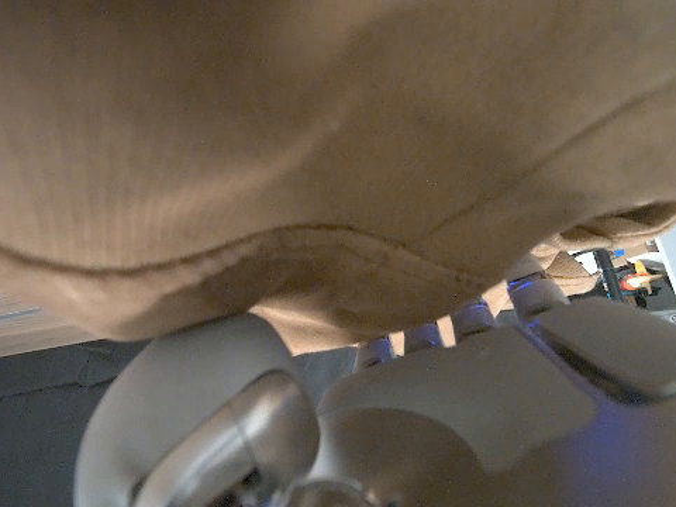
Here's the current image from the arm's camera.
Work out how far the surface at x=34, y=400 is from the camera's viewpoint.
Looks like 73.2 cm.
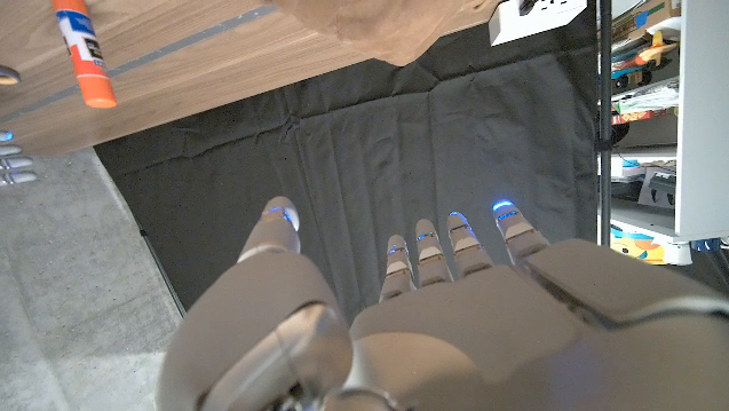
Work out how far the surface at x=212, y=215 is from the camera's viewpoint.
Looks like 92.0 cm.
